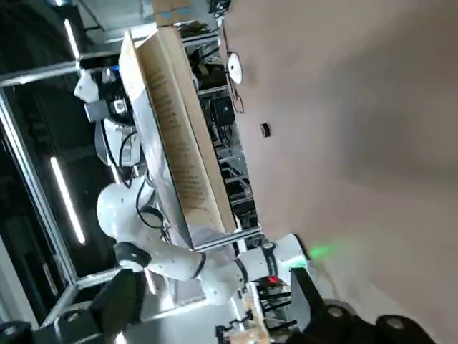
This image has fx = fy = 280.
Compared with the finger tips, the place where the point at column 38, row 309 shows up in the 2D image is lower.
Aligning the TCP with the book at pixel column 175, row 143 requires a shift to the left.
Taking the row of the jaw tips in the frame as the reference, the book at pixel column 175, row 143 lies above it.
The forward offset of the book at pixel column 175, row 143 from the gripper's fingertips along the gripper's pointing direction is 149 mm.
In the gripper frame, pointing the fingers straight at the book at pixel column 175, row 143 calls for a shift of 50 mm left and 69 mm up.
